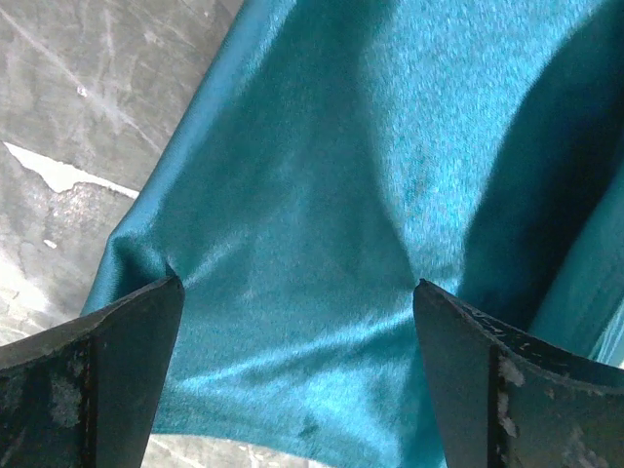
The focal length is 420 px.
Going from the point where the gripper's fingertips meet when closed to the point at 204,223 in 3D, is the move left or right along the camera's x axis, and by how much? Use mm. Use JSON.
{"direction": "left", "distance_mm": 30}

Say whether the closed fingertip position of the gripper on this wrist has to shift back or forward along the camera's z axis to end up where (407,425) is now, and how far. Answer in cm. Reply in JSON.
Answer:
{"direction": "forward", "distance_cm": 4.6}

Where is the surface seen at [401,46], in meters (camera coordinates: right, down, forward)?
(0.026, -0.055, 0.123)

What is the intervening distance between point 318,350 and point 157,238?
77 millimetres

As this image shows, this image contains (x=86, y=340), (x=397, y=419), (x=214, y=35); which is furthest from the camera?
(x=397, y=419)

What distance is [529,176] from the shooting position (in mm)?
148

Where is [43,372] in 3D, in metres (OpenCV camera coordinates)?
(-0.047, 0.024, 0.073)

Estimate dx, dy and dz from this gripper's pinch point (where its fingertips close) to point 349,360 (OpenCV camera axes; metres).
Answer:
(0.021, 0.034, 0.024)

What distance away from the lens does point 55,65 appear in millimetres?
119

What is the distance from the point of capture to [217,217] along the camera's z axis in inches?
5.51

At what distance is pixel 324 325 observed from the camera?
6.44 inches

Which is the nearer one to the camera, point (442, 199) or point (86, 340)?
point (86, 340)

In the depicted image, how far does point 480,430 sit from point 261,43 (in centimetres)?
11.2

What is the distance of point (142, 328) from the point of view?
0.378 ft

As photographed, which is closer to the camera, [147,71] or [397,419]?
[147,71]

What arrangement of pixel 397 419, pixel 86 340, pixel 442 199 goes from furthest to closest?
pixel 397 419
pixel 442 199
pixel 86 340

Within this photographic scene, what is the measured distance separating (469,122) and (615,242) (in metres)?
0.06

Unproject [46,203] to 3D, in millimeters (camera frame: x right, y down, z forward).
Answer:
(-87, -10, 136)

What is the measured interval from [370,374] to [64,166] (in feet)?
0.46

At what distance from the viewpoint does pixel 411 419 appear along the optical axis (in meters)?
0.19

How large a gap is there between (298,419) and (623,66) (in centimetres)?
18.0

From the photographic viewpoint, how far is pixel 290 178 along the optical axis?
138mm

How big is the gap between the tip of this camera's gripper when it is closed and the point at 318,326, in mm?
24

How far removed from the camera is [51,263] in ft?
0.48

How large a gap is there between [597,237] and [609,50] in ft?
0.20

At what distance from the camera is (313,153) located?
0.14 m
